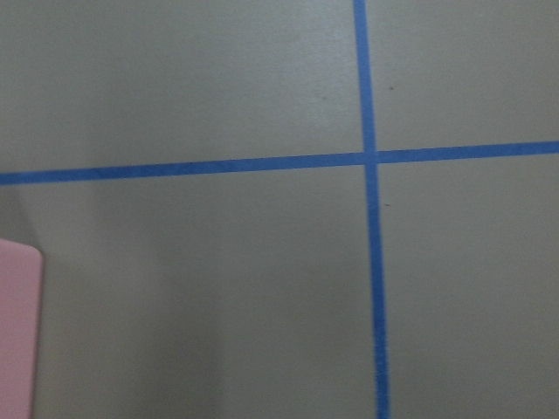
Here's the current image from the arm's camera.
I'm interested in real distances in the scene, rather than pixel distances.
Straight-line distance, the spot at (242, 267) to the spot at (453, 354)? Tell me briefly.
~6.7 in
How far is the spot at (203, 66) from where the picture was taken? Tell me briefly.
Maybe 12.9 in.
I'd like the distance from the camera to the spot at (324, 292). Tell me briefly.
Around 12.0 in.
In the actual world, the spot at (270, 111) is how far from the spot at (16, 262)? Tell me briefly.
Roughly 8.7 in in a straight line.
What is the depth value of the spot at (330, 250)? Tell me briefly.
It's 12.2 in away.
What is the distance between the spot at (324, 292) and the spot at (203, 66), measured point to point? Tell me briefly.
Roughly 8.1 in.
